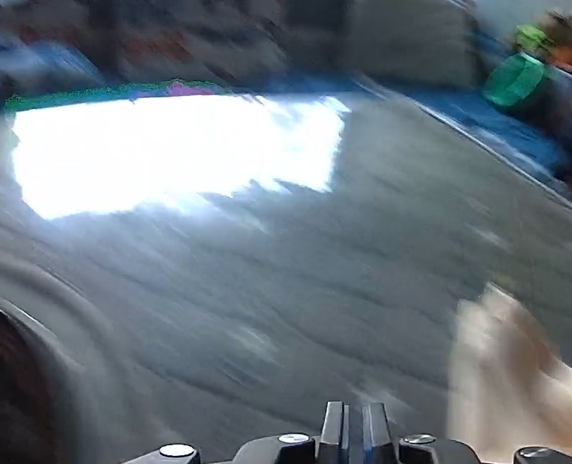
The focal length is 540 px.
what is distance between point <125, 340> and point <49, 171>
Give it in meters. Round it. 0.20 m
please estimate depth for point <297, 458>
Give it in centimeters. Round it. 10 cm
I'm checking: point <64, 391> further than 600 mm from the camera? no
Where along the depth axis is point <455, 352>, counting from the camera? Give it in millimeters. 286 mm
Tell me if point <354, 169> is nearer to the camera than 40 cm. no
